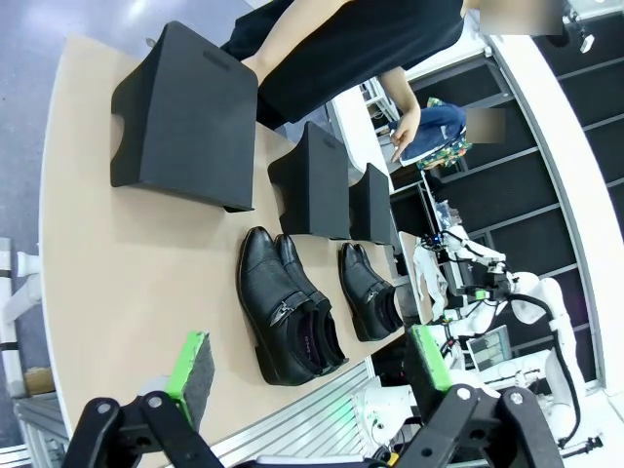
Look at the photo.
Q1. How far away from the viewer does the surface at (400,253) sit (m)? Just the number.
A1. 2.281

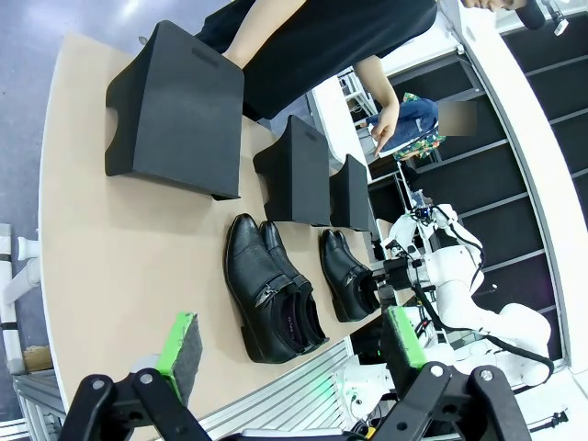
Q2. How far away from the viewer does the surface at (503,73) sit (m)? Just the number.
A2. 3.957

